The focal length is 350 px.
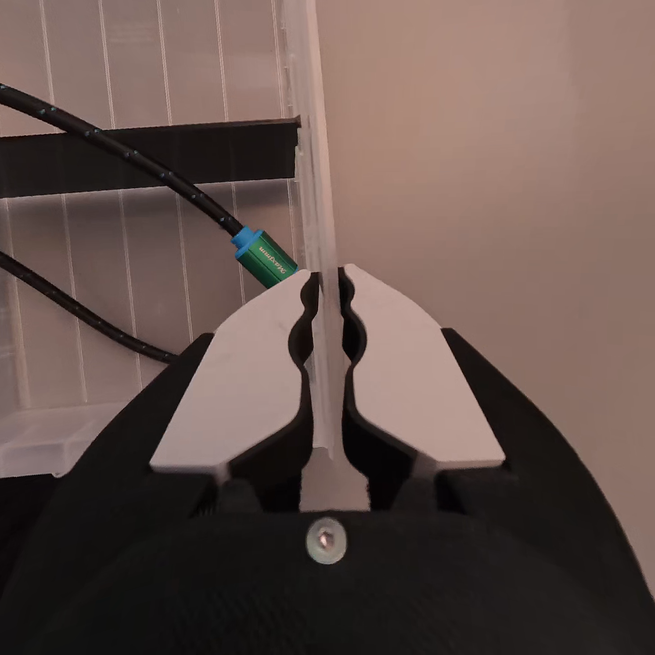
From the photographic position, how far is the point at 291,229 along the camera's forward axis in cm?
21.8

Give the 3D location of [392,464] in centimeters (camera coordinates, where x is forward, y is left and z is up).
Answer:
(7.0, -1.3, -2.6)

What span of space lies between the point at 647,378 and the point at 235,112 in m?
0.341

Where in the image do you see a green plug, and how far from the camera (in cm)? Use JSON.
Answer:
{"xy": [266, 260], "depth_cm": 15.0}

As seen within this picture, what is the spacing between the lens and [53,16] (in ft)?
0.651

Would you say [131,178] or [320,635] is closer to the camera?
[320,635]

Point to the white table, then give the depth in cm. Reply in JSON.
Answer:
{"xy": [549, 146], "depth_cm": 22.2}

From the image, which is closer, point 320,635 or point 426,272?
point 320,635

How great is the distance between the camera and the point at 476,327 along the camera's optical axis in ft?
0.789

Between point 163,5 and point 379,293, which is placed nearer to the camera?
point 379,293

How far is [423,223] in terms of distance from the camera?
0.736 feet

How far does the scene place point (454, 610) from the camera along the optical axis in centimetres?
4.7

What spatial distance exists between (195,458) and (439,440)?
0.150ft

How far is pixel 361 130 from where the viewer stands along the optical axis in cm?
21.3

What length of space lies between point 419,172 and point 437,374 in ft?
0.587

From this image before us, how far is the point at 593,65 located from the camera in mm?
217

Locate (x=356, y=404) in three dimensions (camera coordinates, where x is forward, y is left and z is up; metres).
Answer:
(0.077, -0.006, -0.016)

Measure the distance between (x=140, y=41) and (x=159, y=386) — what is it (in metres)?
0.236

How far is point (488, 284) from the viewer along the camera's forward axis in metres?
0.236
